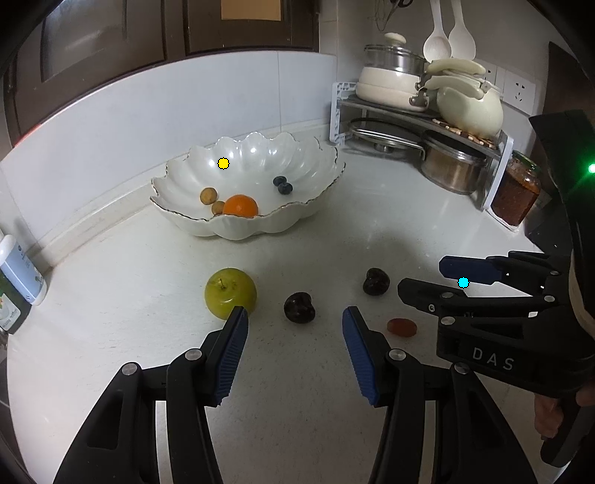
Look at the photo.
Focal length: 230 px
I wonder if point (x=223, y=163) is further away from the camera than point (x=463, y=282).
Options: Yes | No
Yes
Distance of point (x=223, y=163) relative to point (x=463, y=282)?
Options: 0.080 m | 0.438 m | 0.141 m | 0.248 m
0.438 m
